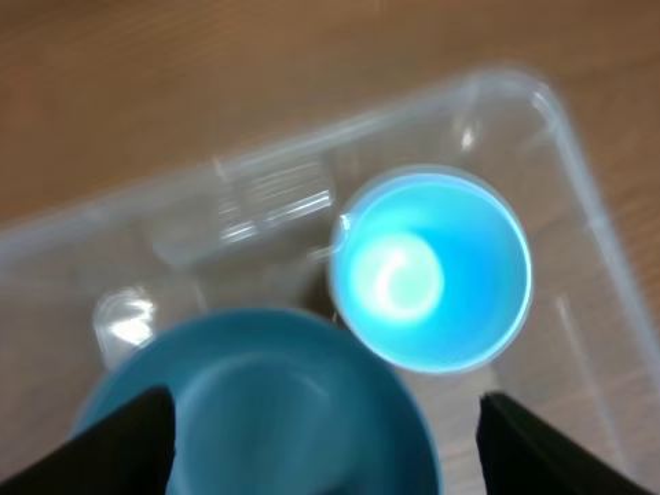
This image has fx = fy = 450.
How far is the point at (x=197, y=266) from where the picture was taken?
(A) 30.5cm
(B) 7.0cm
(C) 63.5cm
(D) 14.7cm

(A)

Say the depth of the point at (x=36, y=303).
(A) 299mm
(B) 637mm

(A)

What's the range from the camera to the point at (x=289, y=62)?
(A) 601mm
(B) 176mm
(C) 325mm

(C)

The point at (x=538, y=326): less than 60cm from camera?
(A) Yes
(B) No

(A)

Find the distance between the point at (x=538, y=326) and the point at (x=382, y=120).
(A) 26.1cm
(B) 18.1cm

(B)

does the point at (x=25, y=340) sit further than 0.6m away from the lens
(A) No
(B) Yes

(A)

